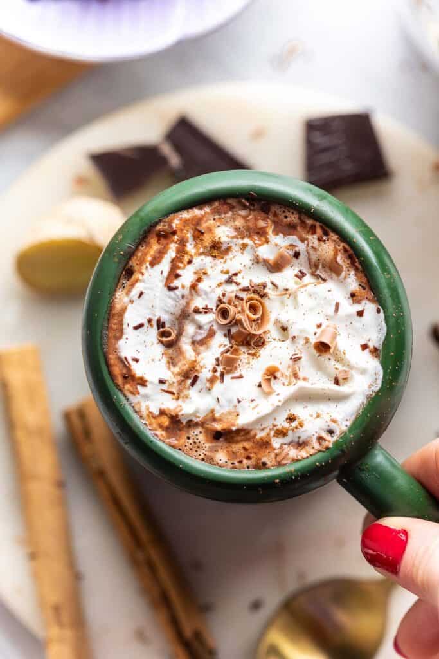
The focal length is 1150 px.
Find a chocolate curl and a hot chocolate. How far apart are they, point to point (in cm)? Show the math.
Chocolate curl: at (253, 315), depth ≈ 31.5 cm
Hot chocolate: at (244, 333), depth ≈ 31.4 cm
Offset in the image plane ≈ 0.6 cm
Depth offset = 31.5 − 31.4 = 0.1 cm
Total distance = √(offset in the image plane² + depth offset²) = √(0.6² + 0.1²) = 0.6 cm
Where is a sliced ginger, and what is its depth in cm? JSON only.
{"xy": [67, 245], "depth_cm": 37.7}
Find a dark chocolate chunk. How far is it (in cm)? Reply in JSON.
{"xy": [197, 152], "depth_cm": 39.7}
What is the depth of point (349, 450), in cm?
31.1
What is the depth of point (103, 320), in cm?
31.9
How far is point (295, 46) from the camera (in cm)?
41.9
